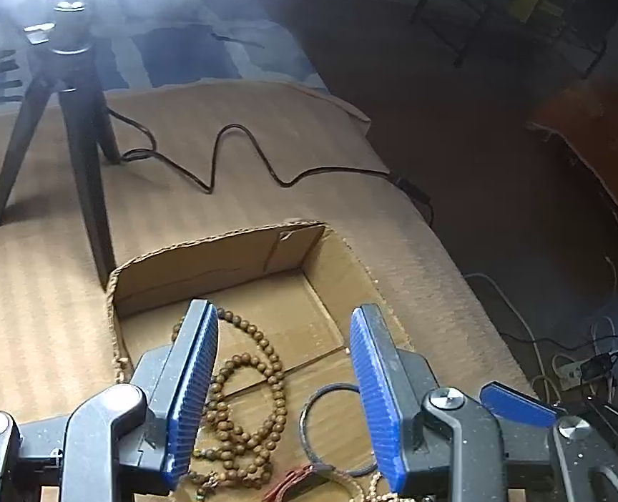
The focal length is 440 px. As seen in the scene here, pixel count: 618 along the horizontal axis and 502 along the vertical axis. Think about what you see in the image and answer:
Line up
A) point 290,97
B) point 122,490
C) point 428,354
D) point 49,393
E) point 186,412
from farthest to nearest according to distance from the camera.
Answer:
point 290,97, point 428,354, point 49,393, point 186,412, point 122,490

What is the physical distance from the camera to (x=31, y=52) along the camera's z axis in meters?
0.18

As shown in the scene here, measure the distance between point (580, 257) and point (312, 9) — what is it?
4.105 ft

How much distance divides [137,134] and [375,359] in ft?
1.20

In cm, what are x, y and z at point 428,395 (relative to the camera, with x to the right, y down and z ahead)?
(2.4, 3.0, 8.5)

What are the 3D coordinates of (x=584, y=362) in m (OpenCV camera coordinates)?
(0.612, 0.263, 0.821)

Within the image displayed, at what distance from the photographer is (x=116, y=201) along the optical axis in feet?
1.12

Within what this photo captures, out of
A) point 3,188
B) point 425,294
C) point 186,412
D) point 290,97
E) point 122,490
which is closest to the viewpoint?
point 122,490

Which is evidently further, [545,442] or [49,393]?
[49,393]

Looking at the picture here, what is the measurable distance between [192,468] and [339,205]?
0.28 meters

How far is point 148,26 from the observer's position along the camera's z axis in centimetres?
51.7

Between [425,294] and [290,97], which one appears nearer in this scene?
[425,294]

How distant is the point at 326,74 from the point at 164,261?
1064 millimetres

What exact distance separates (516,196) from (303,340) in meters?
1.07

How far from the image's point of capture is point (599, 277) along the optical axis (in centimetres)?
111.6

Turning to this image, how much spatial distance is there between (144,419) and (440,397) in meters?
0.06

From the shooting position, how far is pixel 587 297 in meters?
1.03

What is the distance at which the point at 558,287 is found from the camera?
1006mm

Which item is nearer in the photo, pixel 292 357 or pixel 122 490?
pixel 122 490

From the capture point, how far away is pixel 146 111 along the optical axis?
0.41 m

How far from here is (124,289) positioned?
26.0 centimetres

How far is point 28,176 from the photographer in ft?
1.05

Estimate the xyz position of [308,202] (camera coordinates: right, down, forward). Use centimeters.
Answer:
(0.0, -4.7, 41.7)
